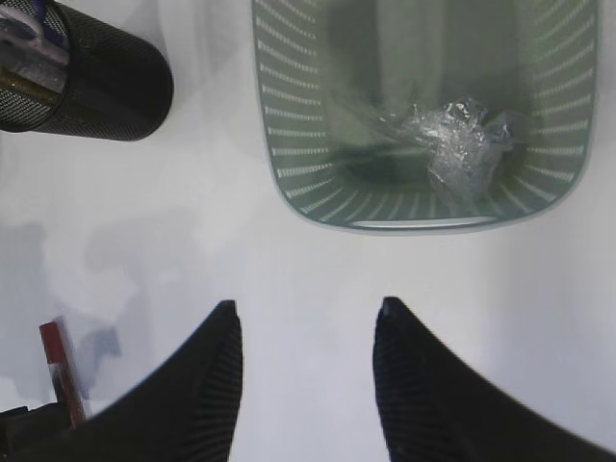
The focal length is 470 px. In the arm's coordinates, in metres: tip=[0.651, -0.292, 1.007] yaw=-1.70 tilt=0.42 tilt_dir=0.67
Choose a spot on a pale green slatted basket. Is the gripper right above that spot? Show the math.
Pale green slatted basket: at (320, 57)
Going straight down, the gripper lands at: (373, 234)
Error right in the image ~ -0.053 m
Error up in the image ~ 0.103 m
Image right, in the arm's axes = (cos(yaw), sin(yaw)) = (cos(-1.70), sin(-1.70)) = (-0.129, -0.992)
Image up, in the arm's axes = (-sin(yaw), cos(yaw)) = (0.992, -0.129)
Move = error right * image right + error up * image up = -0.053 * (-0.129, -0.992) + 0.103 * (0.992, -0.129) = (0.109, 0.039) m
Target = tip + move = (0.651, -0.292) + (0.109, 0.039) = (0.760, -0.253) m
Distance to move = sqrt(0.109**2 + 0.039**2) = 0.116 m
Lined up (within 0.02 m)? 0.116 >= 0.02, so no
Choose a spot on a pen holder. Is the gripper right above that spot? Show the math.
Pen holder: at (80, 77)
Going straight down, the gripper lands at: (373, 234)
Error right in the image ~ -0.171 m
Error up in the image ~ 0.082 m
Image right, in the arm's axes = (cos(yaw), sin(yaw)) = (cos(-1.70), sin(-1.70)) = (-0.129, -0.992)
Image up, in the arm's axes = (-sin(yaw), cos(yaw)) = (0.992, -0.129)
Move = error right * image right + error up * image up = -0.171 * (-0.129, -0.992) + 0.082 * (0.992, -0.129) = (0.103, 0.159) m
Target = tip + move = (0.651, -0.292) + (0.103, 0.159) = (0.754, -0.133) m
Distance to move = sqrt(0.103**2 + 0.159**2) = 0.189 m
Lined up (within 0.02 m)? 0.189 >= 0.02, so no
